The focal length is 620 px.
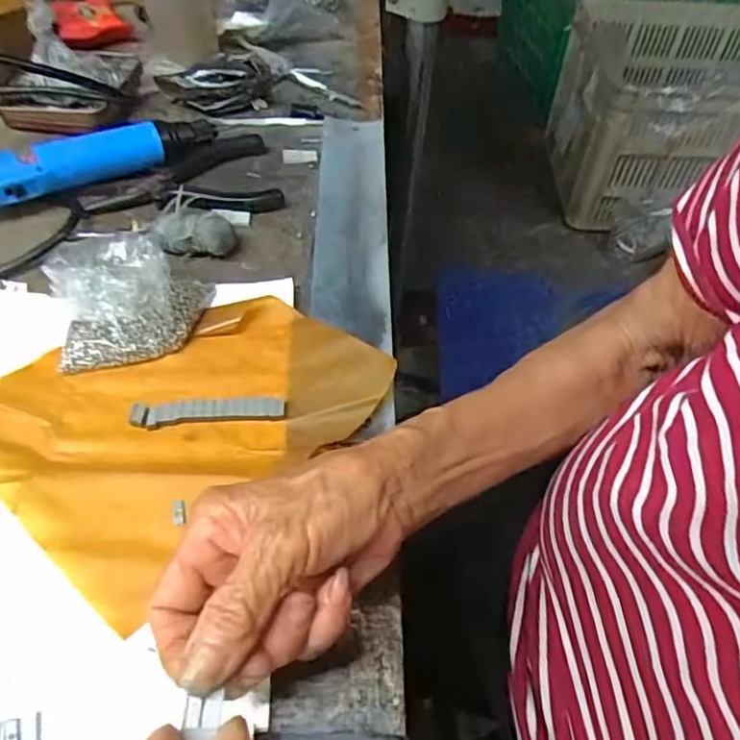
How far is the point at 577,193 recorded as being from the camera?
150.4cm

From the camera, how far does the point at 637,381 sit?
344mm

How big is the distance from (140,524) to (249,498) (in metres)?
0.085

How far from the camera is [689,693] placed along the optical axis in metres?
0.221

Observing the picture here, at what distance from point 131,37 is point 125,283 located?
44.8 cm

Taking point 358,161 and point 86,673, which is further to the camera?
point 358,161

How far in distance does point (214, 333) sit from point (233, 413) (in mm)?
70

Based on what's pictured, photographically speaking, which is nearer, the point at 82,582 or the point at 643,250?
the point at 82,582

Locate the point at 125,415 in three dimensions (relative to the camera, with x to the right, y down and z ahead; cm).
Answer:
(-13.8, 2.6, 34.9)

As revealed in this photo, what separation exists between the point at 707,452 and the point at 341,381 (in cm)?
19.0

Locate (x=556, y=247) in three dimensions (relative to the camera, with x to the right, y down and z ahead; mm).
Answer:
(500, -328, 1650)

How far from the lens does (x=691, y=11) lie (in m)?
1.606

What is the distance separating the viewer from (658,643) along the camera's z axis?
0.236m

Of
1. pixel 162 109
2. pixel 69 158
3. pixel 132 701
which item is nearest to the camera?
pixel 132 701

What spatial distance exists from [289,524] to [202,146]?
15.46 inches

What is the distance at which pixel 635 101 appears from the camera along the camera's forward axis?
1322 mm

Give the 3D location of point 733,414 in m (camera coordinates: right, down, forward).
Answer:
(0.133, 0.016, 0.226)

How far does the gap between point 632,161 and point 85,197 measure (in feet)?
4.270

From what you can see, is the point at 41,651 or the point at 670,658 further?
the point at 41,651

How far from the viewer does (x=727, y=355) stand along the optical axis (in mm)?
234

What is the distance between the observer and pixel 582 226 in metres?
1.560

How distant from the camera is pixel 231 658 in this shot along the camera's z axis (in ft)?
0.705

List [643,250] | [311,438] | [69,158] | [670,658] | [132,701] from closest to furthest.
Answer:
[670,658] → [132,701] → [311,438] → [69,158] → [643,250]
